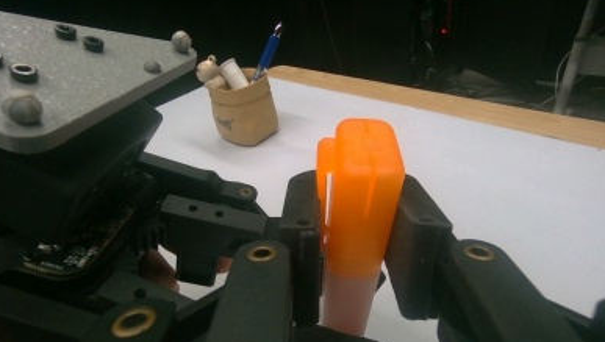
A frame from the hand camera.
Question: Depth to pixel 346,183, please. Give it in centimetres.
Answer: 8.0cm

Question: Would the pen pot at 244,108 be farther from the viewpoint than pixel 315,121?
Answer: no

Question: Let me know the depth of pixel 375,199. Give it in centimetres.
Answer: 8.2cm

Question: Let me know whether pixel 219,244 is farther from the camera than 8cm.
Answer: yes

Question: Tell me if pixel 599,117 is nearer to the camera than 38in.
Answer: no

